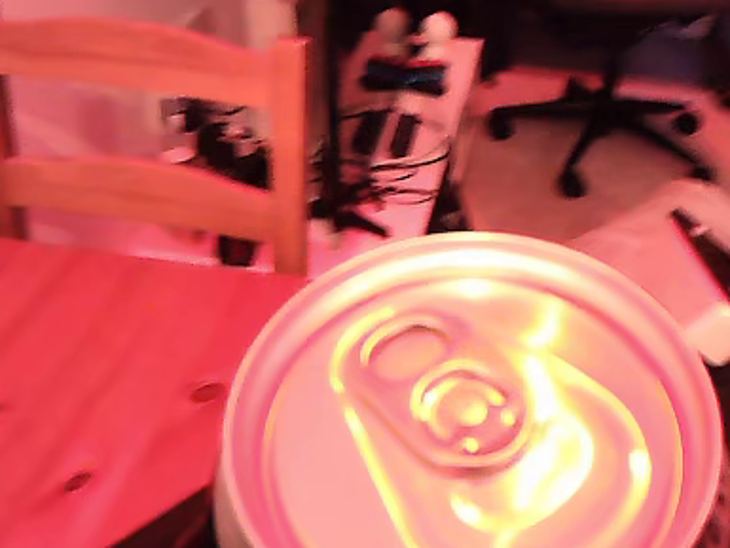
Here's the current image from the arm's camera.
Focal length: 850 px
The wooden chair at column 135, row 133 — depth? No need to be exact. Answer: about 139 centimetres
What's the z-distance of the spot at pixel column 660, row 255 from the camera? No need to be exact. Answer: about 35 centimetres
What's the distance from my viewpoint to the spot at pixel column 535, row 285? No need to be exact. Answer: about 10 centimetres
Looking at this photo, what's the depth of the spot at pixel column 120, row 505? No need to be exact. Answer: about 56 centimetres
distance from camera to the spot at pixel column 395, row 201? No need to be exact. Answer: about 153 centimetres
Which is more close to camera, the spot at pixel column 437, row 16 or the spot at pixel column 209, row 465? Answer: the spot at pixel column 209, row 465
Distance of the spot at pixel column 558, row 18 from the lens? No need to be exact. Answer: about 220 centimetres
